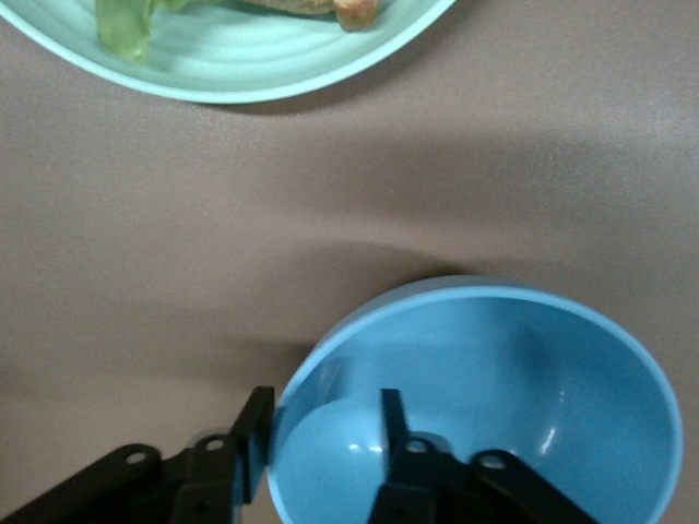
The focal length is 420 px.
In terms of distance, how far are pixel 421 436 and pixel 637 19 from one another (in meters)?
0.158

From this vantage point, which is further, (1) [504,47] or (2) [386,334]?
(2) [386,334]

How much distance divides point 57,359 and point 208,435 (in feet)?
0.403

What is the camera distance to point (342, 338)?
12.7cm

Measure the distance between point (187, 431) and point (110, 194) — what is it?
0.117 meters

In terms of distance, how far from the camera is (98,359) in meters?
0.195

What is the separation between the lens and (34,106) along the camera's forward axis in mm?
161

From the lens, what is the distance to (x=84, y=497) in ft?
0.307

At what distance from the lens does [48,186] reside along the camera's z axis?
0.171 metres

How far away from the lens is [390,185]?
166 mm

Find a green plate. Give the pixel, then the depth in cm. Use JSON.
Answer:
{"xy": [273, 66], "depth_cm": 14.3}

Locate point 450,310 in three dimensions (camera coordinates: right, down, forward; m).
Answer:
(0.039, 0.018, 0.171)

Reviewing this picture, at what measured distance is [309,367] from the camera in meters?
0.131

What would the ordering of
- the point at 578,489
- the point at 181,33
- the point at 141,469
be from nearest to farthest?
the point at 141,469 → the point at 181,33 → the point at 578,489

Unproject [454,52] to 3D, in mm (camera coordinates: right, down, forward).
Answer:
(37, -77, 151)

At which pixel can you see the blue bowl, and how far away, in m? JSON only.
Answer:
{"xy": [524, 405], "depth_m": 0.182}

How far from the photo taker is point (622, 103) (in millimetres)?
154

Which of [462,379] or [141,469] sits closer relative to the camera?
[141,469]

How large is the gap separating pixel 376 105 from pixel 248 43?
0.049m
